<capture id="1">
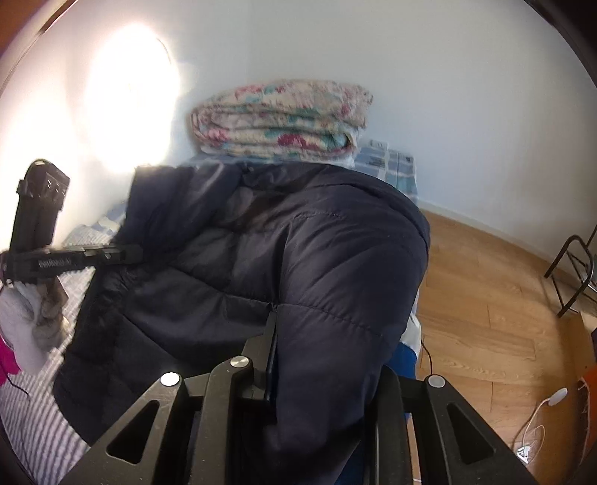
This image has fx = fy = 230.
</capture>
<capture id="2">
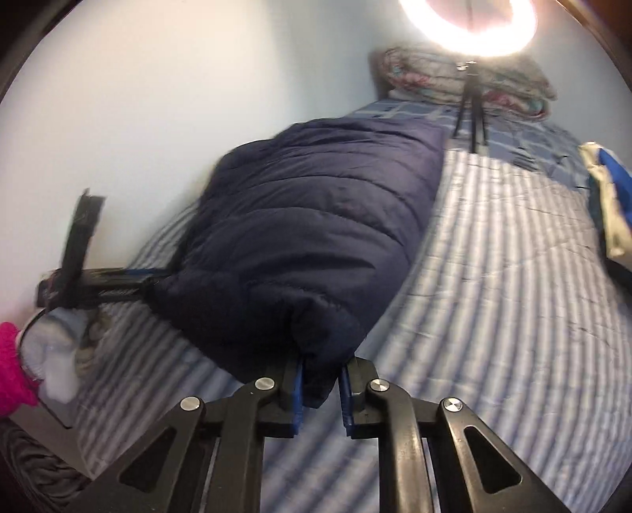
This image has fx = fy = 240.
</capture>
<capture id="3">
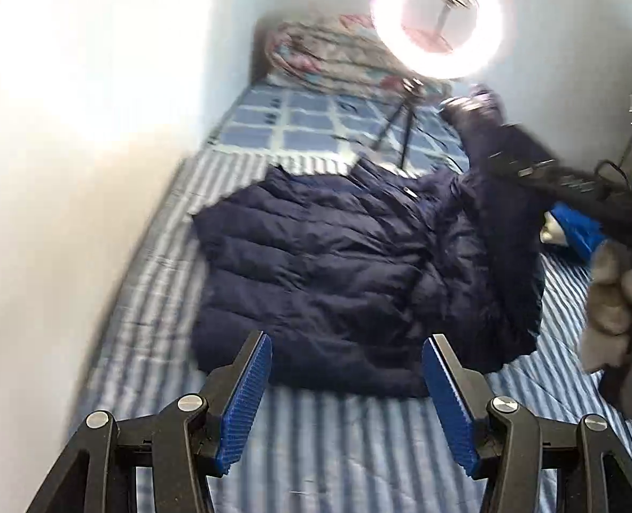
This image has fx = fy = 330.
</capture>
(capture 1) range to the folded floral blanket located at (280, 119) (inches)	30
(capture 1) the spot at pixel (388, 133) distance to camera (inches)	40
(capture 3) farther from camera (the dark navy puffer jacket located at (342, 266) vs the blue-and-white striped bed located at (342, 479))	dark navy puffer jacket
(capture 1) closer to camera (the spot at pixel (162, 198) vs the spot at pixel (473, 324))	spot at pixel (162, 198)
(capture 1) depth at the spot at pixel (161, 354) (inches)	5
